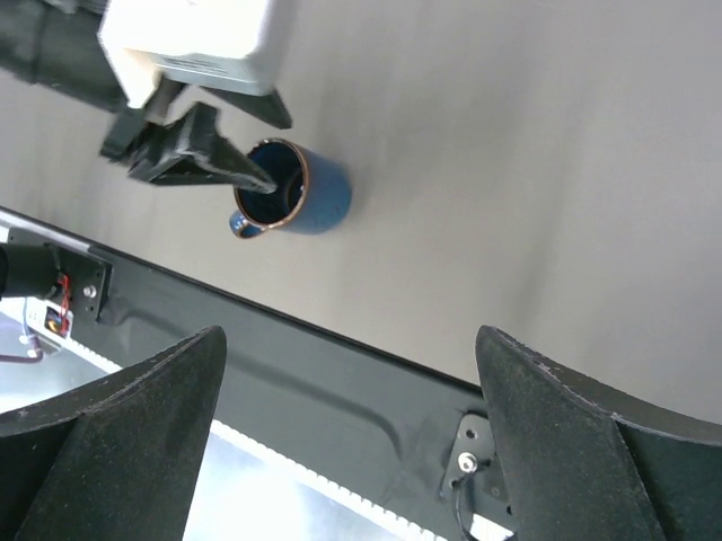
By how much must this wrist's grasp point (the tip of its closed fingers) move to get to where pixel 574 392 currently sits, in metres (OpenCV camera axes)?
(0.047, 0.004, -0.060)

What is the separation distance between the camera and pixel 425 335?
1.118 feet

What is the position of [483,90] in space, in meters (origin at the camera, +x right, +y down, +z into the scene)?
(0.090, -0.134, 0.321)

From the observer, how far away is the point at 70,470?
0.068 m

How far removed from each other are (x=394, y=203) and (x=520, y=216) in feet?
0.317

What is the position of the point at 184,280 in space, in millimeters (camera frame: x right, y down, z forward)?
(-180, 6, 450)

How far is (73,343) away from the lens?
528mm

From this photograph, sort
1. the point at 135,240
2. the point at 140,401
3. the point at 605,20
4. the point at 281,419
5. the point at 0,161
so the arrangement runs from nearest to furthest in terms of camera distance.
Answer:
the point at 140,401
the point at 605,20
the point at 281,419
the point at 135,240
the point at 0,161

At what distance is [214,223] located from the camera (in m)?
0.432

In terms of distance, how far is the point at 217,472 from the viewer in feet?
1.403

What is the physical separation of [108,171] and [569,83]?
47.6cm

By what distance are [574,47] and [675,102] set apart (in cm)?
7.3

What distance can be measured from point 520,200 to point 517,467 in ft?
0.773

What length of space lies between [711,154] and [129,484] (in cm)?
33.2

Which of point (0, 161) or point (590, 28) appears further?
point (0, 161)

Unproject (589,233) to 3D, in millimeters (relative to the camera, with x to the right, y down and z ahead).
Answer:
(152, -27, 292)

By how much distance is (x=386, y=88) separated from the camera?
0.354m

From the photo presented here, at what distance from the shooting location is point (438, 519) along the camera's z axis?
33.3cm

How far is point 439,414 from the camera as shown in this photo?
334 mm

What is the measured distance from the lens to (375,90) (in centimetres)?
35.9

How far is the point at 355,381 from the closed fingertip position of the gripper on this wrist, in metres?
0.226

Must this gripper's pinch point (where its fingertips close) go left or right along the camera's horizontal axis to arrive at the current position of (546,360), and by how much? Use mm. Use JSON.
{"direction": "right", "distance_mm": 50}

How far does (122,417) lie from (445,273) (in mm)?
275

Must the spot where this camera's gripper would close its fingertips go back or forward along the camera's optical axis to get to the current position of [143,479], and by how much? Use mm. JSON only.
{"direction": "back", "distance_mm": 58}

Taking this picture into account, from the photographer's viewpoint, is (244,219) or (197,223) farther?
(197,223)

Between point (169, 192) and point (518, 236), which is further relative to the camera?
point (169, 192)

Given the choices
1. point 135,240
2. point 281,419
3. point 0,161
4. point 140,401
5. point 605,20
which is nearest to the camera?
point 140,401
